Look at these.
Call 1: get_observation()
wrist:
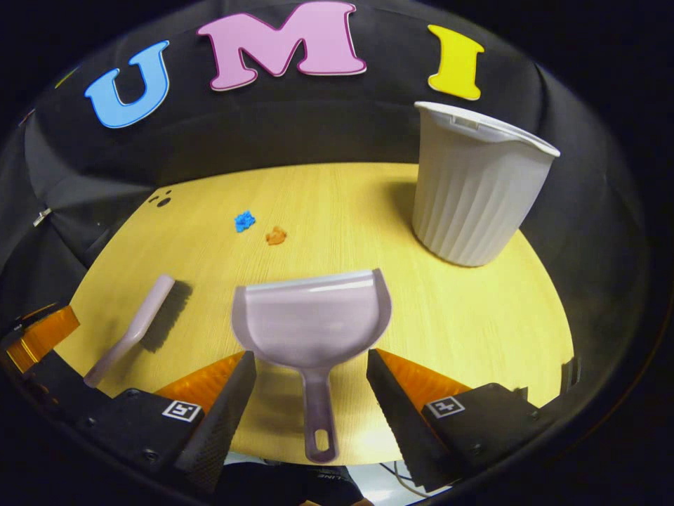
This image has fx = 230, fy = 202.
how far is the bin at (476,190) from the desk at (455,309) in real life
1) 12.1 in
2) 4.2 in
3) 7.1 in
3
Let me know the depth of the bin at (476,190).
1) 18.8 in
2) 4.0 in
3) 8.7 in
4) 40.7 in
3
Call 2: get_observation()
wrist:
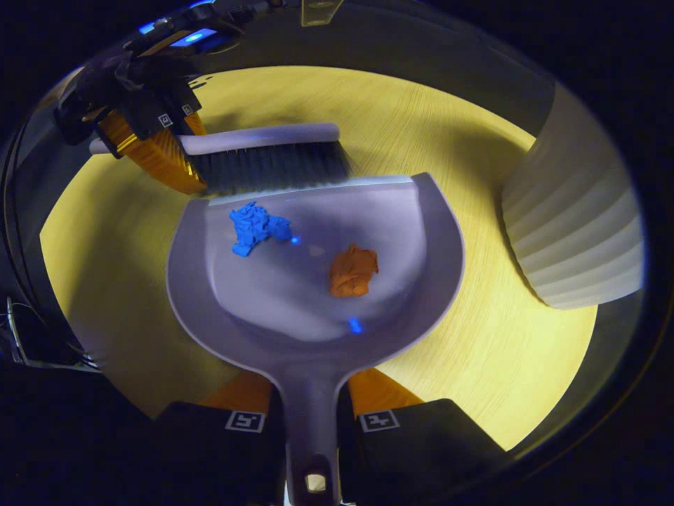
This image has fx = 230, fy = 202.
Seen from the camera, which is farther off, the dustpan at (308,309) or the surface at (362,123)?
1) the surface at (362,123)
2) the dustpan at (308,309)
1
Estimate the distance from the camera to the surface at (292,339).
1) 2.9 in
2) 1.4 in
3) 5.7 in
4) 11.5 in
3
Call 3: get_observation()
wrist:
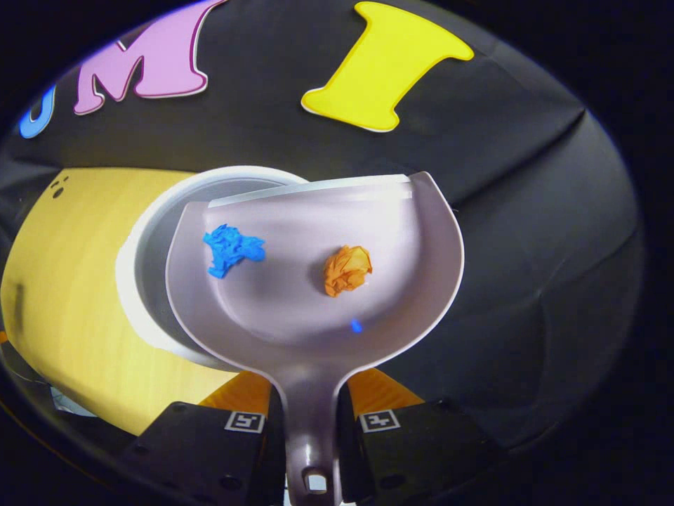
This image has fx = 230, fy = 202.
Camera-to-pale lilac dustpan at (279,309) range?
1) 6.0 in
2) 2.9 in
1
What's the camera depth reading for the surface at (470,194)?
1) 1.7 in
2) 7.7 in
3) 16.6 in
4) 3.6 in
3
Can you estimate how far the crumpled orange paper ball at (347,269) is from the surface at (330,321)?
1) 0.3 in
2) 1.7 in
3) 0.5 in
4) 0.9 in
2
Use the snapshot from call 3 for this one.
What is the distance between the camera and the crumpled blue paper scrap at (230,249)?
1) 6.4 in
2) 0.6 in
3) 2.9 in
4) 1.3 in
1
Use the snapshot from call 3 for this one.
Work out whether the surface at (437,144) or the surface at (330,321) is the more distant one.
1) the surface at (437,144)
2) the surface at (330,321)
1
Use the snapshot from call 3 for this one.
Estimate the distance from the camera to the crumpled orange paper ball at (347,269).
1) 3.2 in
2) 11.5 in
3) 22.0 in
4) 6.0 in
4
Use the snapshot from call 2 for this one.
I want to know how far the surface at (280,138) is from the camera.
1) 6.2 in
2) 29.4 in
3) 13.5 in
1
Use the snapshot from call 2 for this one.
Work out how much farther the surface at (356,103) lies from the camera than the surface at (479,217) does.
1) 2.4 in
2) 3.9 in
1
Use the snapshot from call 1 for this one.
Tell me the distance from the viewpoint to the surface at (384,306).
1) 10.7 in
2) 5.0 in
1
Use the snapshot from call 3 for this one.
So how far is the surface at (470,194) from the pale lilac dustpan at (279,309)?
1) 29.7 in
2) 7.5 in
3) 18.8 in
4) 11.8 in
3
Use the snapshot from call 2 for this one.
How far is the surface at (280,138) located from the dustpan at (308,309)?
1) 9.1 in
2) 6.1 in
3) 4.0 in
2
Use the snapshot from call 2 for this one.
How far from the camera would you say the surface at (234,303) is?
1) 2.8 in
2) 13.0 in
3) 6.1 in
3
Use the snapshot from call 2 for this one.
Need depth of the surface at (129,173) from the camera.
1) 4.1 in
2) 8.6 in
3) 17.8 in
2
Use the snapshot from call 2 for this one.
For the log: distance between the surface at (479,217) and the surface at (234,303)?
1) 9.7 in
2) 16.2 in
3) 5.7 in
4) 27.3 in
1
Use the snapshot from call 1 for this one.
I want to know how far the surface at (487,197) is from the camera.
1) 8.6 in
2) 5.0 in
1
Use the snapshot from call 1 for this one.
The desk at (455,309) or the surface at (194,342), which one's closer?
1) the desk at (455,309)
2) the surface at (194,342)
2
